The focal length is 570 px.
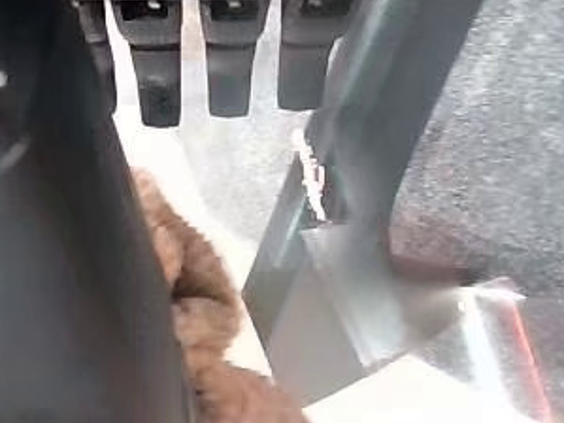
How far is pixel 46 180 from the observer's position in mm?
58

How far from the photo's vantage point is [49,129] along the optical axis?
57 mm

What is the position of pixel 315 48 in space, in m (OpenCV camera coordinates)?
(0.008, -0.038, 0.132)

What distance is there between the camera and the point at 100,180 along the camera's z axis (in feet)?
0.220

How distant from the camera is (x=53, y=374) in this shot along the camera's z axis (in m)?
0.073

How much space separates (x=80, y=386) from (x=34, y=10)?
0.165ft

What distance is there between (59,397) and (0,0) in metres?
0.053

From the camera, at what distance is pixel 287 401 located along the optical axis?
0.522 feet

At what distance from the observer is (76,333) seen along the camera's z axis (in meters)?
0.071

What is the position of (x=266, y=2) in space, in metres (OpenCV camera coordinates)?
(-0.003, -0.045, 0.121)

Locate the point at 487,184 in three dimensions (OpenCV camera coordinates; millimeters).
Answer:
(236, -36, 721)

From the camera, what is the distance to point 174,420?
10.3 centimetres

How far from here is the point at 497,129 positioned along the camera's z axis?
0.703 m

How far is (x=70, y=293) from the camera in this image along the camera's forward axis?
0.068 meters
